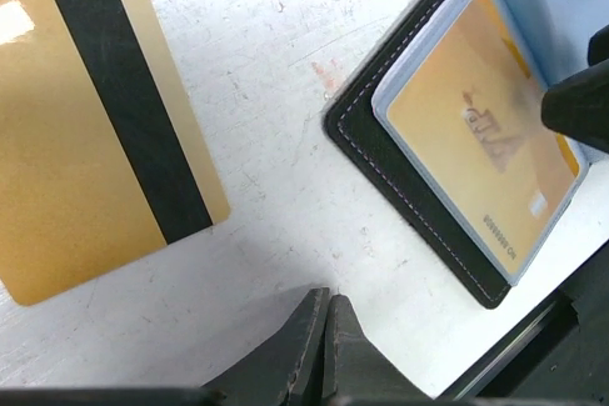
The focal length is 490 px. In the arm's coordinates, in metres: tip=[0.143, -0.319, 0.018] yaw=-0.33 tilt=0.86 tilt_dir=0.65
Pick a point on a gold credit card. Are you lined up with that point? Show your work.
Gold credit card: pixel (81, 168)
Going straight down, the gripper lands at: (321, 300)
Gap right in the picture: about -0.063 m
Gap up in the picture: about 0.042 m
Picture right, in the arm's axes = (cos(yaw), sin(yaw)) = (cos(-0.33), sin(-0.33)) = (0.946, -0.324)
Picture up, in the arm's axes = (-sin(yaw), cos(yaw)) = (0.324, 0.946)
Move = gap right * picture right + gap up * picture up = -0.063 * (0.946, -0.324) + 0.042 * (0.324, 0.946) = (-0.046, 0.060) m
Target = tip + move = (0.143, -0.319) + (-0.046, 0.060) = (0.097, -0.259) m
Length of the move = sqrt((-0.046)^2 + 0.060^2) = 0.076 m
Lined up (within 0.02 m)? 0.076 >= 0.02, so no
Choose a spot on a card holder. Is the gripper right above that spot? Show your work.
Card holder: pixel (354, 129)
Going straight down, the gripper lands at: (321, 300)
Gap right in the picture: about 0.008 m
Gap up in the picture: about 0.053 m
Picture right, in the arm's axes = (cos(yaw), sin(yaw)) = (cos(-0.33), sin(-0.33)) = (0.946, -0.324)
Picture up, in the arm's axes = (-sin(yaw), cos(yaw)) = (0.324, 0.946)
Move = gap right * picture right + gap up * picture up = 0.008 * (0.946, -0.324) + 0.053 * (0.324, 0.946) = (0.025, 0.048) m
Target = tip + move = (0.143, -0.319) + (0.025, 0.048) = (0.168, -0.271) m
Length of the move = sqrt(0.025^2 + 0.048^2) = 0.054 m
Lined up (within 0.02 m)? 0.054 >= 0.02, so no
